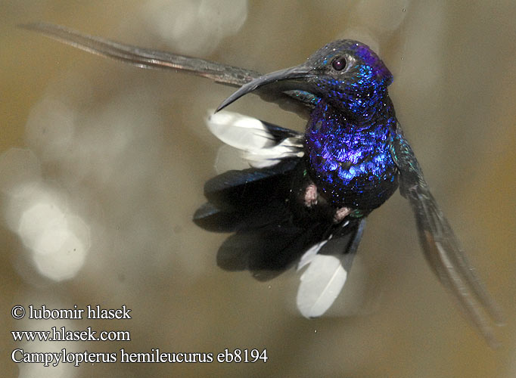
Using depth, how far is the campylopterus hemileucurus eb8194 at pixel <313, 170> from point <497, 185>? [centimeters] Number only.
8.6
How far away does the campylopterus hemileucurus eb8194 sit from the point where this was shot? [centimeters] Number only.
20.7
Is the gap between the camera and point <497, 185> smaller than 50 centimeters? Reply YES or NO.
YES
Point <470, 83> — depth? [centimeters] Number only.
27.6
Not the pixel distance, the real one: how far is point <335, 11> from point <470, 83>? [centimeters] Number only.
5.0
What's the distance from my viewpoint to point <511, 139>? [centimeters] Number only.
26.9
depth of point <335, 11>
[centimeters] Number only.
28.1
